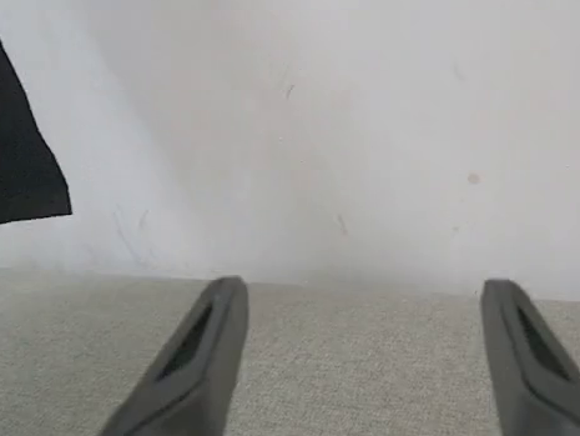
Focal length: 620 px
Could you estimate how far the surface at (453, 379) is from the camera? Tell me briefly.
Roughly 31.1 cm.
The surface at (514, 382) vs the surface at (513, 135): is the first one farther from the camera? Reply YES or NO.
NO
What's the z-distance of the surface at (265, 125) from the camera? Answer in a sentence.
Its depth is about 56.5 cm.
